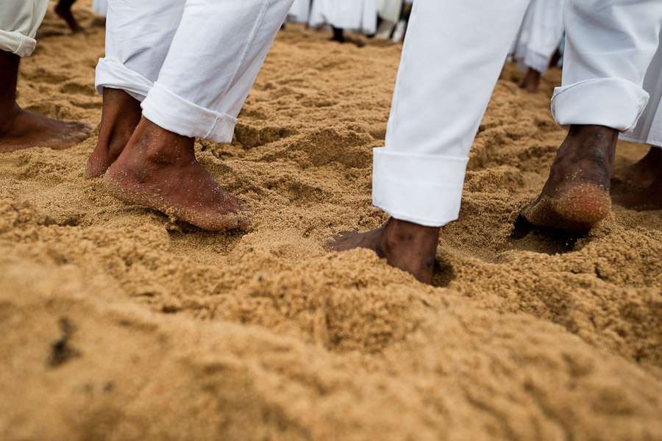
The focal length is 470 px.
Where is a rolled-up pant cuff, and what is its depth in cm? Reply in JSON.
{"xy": [599, 104], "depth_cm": 78.3}
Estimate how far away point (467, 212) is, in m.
0.93
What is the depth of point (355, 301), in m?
0.57
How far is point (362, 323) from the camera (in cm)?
55.9
